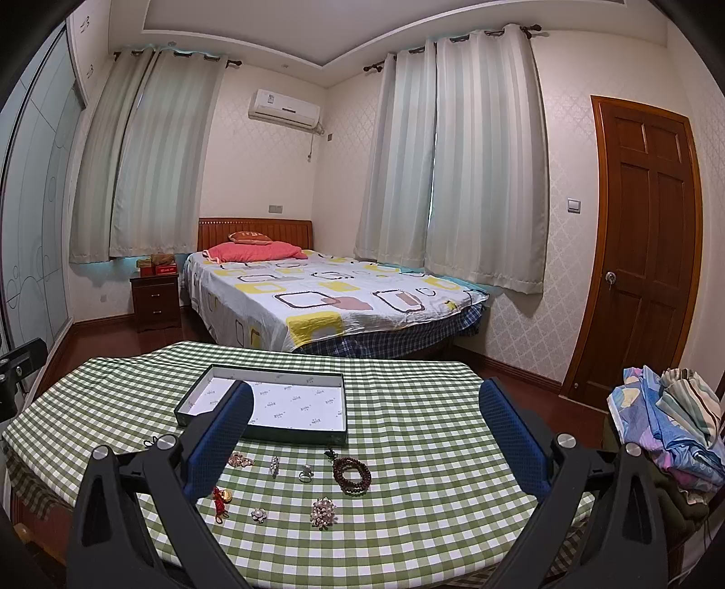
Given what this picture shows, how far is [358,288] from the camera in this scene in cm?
143.3

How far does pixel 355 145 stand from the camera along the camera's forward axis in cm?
258.6

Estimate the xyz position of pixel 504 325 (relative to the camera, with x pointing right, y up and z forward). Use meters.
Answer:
(0.945, -0.146, 1.729)

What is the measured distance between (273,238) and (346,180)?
1012 mm

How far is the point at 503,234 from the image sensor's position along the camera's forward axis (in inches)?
63.57

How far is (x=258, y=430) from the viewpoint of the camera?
1.365 ft

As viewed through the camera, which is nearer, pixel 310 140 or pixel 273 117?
pixel 273 117

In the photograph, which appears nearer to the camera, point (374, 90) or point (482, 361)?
point (482, 361)

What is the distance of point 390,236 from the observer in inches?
88.54

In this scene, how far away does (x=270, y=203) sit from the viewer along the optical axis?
2814 mm

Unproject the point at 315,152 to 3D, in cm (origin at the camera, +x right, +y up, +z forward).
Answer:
(-61.1, 184.7, 300.0)

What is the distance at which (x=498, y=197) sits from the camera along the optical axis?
159.3 cm

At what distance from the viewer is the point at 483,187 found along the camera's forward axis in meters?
1.615

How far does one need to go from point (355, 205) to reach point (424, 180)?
0.912 meters

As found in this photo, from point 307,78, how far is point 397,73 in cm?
127.4

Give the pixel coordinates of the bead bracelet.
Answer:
(352,475)

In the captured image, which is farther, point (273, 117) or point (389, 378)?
point (273, 117)

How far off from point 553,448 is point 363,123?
3.092 m
